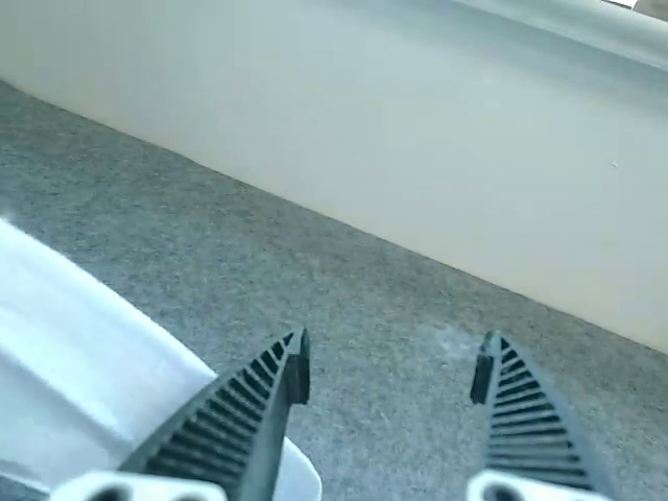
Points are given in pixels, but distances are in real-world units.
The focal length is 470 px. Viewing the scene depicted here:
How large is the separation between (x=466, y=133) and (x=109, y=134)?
16.02 inches

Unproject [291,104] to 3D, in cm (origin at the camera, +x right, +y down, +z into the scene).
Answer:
(-5.8, -15.6, 50.0)

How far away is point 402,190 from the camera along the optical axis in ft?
1.696

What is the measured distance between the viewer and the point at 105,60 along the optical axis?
1.753 ft

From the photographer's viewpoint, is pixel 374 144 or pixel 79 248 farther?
pixel 374 144

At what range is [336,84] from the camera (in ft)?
1.564

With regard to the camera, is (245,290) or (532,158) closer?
(245,290)

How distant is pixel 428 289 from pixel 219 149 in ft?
0.957

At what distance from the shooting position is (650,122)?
0.428 metres

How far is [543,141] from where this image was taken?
45.7 centimetres

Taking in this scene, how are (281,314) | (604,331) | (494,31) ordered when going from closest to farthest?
(281,314)
(494,31)
(604,331)

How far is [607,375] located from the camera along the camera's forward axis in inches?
16.86

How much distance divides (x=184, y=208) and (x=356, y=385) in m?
0.254

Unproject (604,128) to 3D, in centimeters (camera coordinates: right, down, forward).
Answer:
(24.0, -11.4, 43.9)

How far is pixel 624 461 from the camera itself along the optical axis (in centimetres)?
34.7

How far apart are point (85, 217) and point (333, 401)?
271mm

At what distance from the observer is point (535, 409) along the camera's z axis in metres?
0.091

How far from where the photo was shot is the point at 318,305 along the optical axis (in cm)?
39.5

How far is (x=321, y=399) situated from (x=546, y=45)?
360mm

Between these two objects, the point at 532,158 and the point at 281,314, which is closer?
the point at 281,314

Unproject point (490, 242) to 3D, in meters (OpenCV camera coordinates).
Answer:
(0.158, -0.009, 0.519)

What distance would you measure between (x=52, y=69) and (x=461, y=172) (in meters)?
0.494

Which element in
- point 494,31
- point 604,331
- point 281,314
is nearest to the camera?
point 281,314
